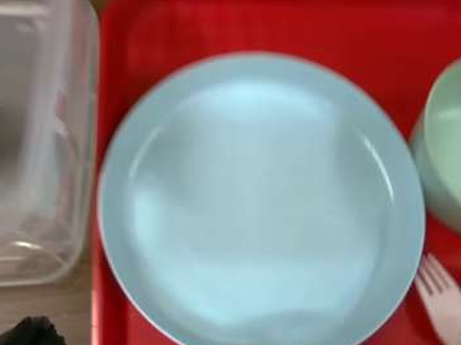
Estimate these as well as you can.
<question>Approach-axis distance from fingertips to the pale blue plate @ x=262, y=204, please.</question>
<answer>Something like 15.4 cm.</answer>
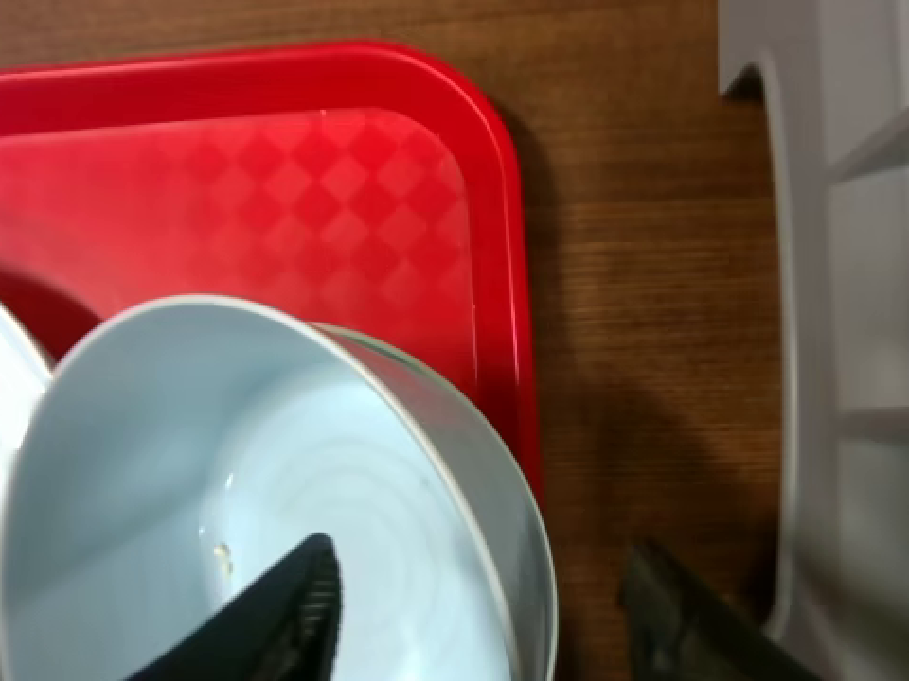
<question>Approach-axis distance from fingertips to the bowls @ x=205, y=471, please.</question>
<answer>Something like 6.3 cm.</answer>
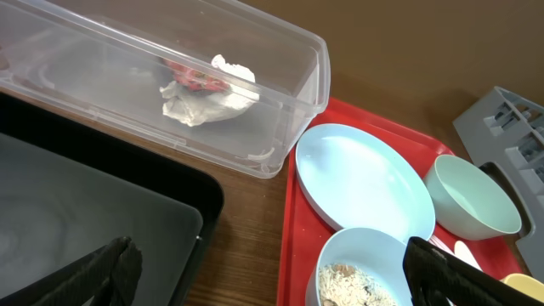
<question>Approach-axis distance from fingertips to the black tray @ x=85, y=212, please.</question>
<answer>Something like 10.4 cm.</answer>
